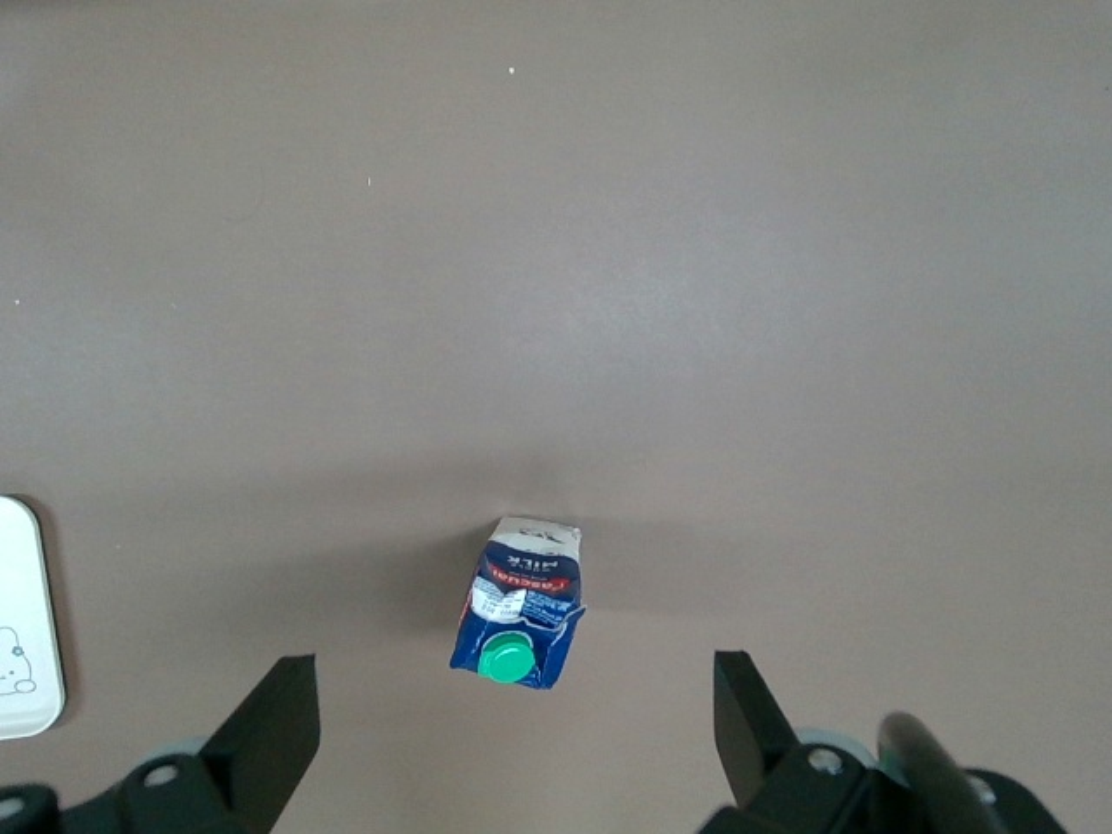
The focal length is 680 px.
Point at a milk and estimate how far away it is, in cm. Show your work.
Location: (518, 608)
Endpoints: (470, 586), (581, 616)
Size in pixels = √((581 - 470)² + (616 - 586)²) = 115 px
Physical size ≈ 7.1 cm
Depth = focal length · physical size / size in pixels = 680 · 7.1 / 115 = 42.0 cm
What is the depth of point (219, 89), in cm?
57.2
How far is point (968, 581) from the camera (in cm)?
62.0
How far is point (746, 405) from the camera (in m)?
0.603
